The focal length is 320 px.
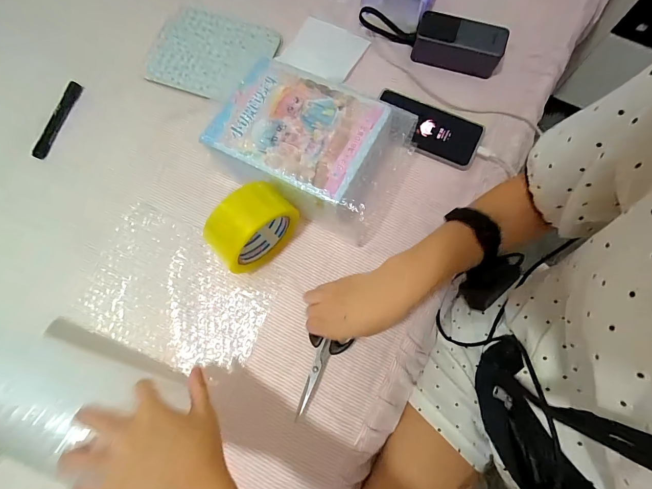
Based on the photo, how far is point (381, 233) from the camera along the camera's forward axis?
0.444 metres

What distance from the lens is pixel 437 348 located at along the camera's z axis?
472 mm

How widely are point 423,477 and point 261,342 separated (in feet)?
0.854

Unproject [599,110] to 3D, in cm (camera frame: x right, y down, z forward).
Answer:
(20.3, -10.0, 24.1)

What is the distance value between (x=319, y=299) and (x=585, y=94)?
3.211ft

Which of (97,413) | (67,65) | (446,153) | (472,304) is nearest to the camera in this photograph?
(97,413)

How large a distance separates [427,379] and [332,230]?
0.245 m

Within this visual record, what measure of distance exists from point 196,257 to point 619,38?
1015 millimetres

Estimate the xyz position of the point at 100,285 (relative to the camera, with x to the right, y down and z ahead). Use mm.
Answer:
(-307, 56, 437)

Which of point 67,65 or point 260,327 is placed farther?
point 67,65

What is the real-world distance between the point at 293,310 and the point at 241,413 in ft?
0.446

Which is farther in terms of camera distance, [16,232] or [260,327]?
[16,232]

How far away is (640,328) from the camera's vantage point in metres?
0.193

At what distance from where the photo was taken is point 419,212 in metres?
0.455

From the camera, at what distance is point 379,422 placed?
40.5 cm

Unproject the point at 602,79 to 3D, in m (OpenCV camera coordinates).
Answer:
(0.698, -0.418, 0.820)

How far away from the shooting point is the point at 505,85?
1.687 feet

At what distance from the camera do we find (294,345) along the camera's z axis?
0.411m

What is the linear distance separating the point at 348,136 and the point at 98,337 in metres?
0.414

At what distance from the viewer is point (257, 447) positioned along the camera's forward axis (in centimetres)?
37.9

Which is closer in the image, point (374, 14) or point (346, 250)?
point (346, 250)

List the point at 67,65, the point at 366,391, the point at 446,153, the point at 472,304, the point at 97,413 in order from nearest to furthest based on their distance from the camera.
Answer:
the point at 97,413 < the point at 472,304 < the point at 366,391 < the point at 446,153 < the point at 67,65

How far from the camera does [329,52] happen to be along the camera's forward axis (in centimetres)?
59.1
